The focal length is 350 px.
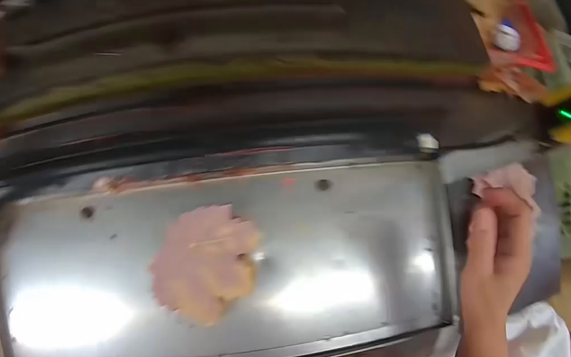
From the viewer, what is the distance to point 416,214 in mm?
392

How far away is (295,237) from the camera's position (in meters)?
0.35

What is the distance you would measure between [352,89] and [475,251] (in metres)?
0.16

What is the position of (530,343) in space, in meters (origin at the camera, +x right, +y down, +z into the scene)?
(0.539, 0.327, 0.545)

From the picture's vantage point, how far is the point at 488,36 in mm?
331

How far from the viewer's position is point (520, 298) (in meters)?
0.41

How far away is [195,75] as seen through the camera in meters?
0.22

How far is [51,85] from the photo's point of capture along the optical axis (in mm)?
185

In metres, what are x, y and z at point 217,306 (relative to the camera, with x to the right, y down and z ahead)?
(-0.061, 0.115, 0.294)

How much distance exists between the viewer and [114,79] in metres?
0.20

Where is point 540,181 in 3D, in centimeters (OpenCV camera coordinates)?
(36.4, -0.9, 39.7)

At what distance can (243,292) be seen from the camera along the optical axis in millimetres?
299

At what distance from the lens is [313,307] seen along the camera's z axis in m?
0.34
